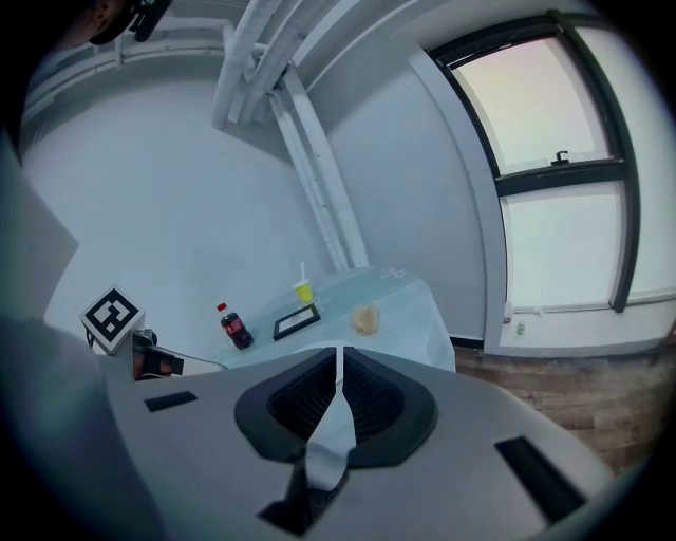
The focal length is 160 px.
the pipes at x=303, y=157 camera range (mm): 775
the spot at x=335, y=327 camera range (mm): 402
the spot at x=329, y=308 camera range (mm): 518
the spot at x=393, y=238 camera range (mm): 856
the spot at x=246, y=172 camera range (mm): 890
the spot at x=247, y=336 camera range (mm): 455
